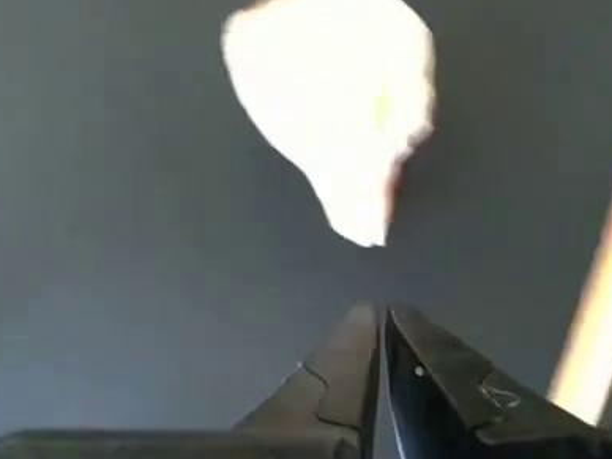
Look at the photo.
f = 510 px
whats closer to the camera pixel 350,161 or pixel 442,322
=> pixel 350,161
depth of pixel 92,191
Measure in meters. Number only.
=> 0.144
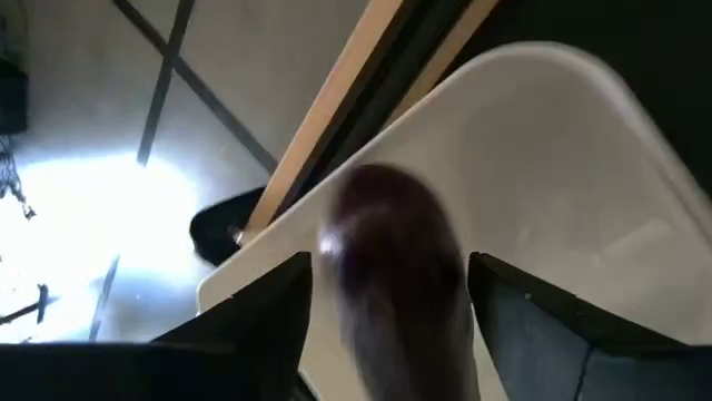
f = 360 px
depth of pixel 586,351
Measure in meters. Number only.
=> 0.060
